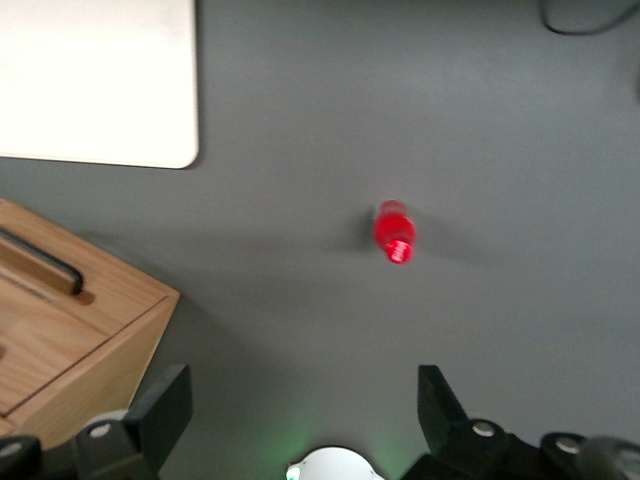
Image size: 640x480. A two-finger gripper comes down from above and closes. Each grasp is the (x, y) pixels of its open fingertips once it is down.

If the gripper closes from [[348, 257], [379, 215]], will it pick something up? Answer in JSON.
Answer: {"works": false, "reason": "misses"}

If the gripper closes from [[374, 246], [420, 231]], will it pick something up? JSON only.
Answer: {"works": true}

